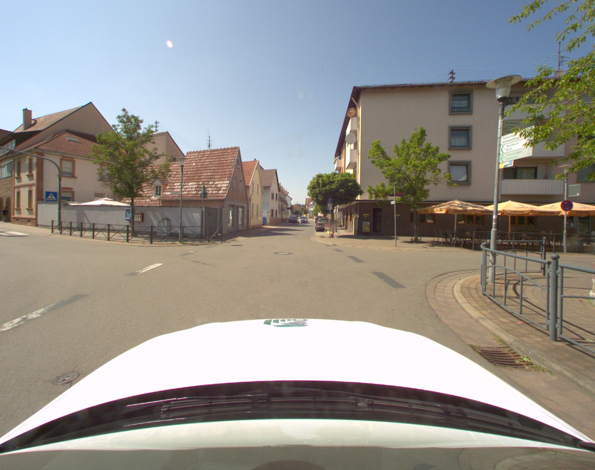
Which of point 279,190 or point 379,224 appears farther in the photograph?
point 279,190

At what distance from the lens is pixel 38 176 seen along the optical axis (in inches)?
927

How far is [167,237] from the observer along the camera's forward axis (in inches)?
658

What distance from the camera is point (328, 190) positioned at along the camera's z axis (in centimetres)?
1966

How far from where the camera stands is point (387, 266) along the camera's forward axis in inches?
331

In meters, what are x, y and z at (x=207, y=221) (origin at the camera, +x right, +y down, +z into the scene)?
(-6.06, -0.89, 17.71)

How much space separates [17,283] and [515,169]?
3000cm

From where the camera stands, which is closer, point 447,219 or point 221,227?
point 221,227

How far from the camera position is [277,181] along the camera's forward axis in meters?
46.6

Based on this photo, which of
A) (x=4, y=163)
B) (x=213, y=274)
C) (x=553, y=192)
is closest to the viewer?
(x=213, y=274)

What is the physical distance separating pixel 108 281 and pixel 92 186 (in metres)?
28.3

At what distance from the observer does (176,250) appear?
448 inches

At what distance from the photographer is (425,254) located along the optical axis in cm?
1195

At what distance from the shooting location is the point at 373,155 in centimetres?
1776

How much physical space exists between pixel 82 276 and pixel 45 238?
13.7 metres

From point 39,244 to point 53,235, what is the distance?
19.2 feet

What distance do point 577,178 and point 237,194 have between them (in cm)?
2678

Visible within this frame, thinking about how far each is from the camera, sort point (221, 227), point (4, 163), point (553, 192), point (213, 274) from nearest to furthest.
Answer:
point (213, 274) → point (221, 227) → point (553, 192) → point (4, 163)

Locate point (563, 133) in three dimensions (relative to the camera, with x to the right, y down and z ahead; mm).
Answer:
(5024, -1900, 5303)

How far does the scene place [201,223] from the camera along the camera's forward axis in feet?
54.7

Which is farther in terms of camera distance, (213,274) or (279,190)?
(279,190)

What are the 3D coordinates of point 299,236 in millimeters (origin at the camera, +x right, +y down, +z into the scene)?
(66, 96, 21873)

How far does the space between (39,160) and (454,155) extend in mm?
36828
